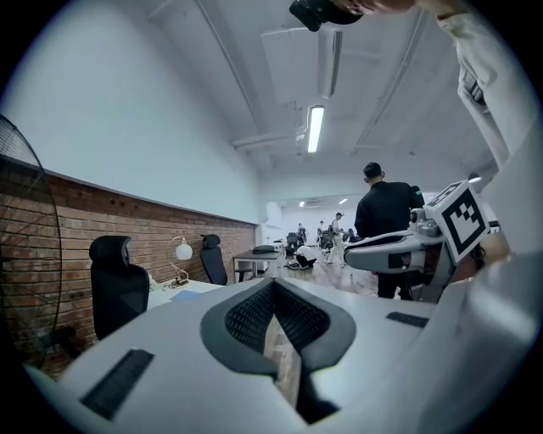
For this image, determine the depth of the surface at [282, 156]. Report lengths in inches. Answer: Somewhere near 131.6 inches.
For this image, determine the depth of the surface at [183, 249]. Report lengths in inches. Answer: Somewhere near 34.0 inches.
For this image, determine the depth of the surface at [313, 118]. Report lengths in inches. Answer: Somewhere near 63.8 inches.
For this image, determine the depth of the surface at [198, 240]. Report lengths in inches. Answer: Somewhere near 55.7 inches.
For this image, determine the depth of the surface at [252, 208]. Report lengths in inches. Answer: Somewhere near 119.2 inches.
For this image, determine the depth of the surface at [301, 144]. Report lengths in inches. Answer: Somewhere near 99.9 inches.
